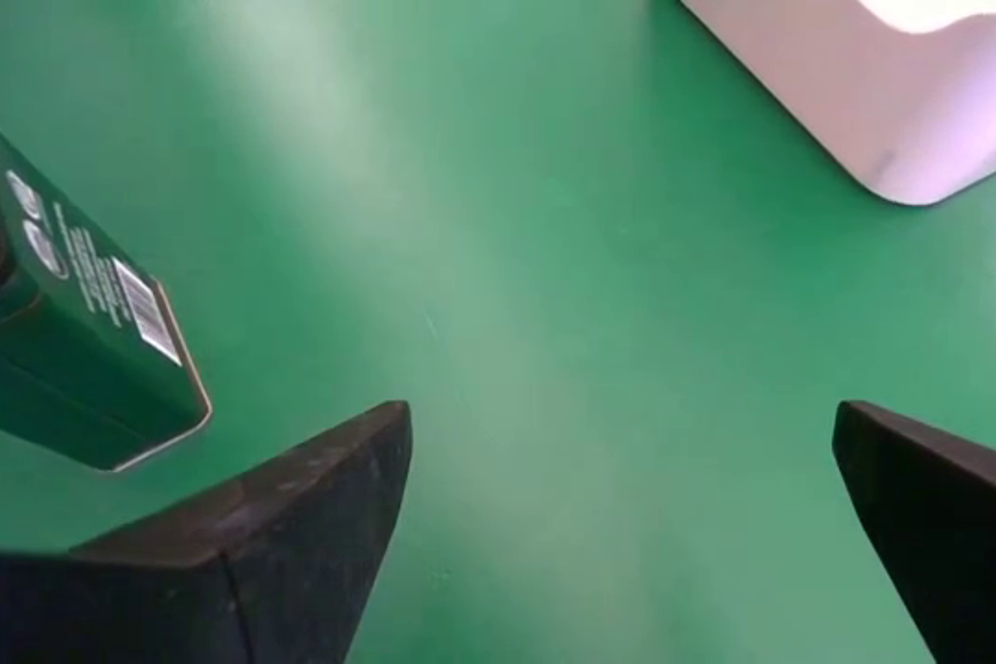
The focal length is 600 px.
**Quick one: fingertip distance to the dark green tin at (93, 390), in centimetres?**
The gap from the gripper tips to the dark green tin is around 11.9 centimeters.

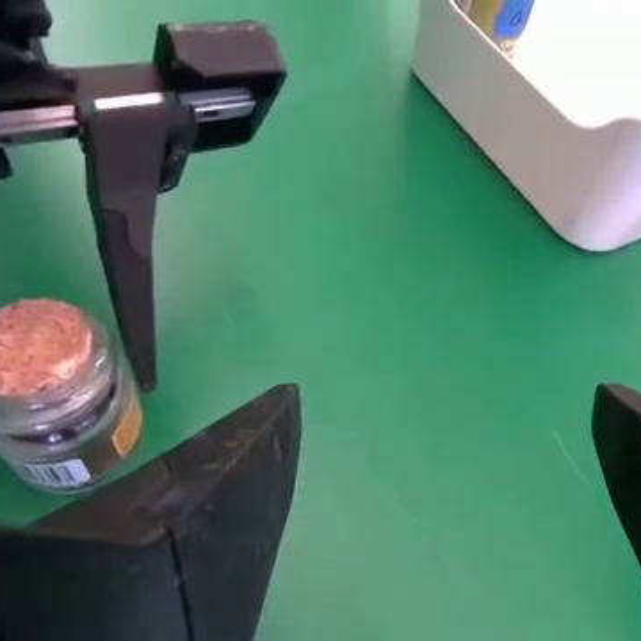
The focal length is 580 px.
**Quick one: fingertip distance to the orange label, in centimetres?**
The gap from the gripper tips to the orange label is around 11.0 centimeters.

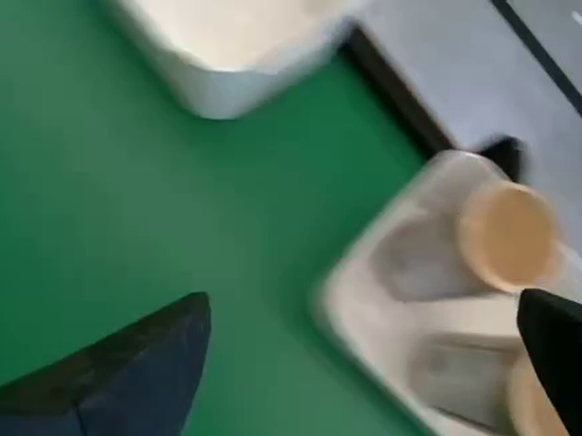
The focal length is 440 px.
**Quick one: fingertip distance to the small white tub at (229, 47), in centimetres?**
The gap from the gripper tips to the small white tub is around 27.4 centimeters.

